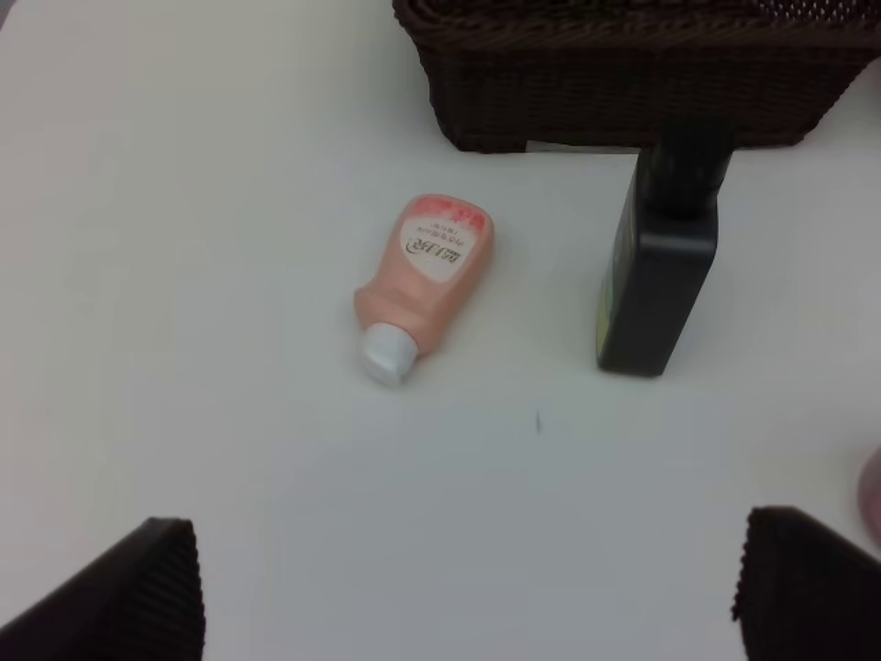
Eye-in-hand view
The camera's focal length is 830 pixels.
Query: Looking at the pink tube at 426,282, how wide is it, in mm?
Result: roughly 49 millimeters
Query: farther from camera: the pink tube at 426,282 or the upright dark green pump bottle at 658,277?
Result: the pink tube
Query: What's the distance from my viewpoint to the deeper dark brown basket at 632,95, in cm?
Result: roughly 48.7 centimeters
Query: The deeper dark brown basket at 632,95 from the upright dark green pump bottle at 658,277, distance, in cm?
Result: roughly 17.2 centimeters
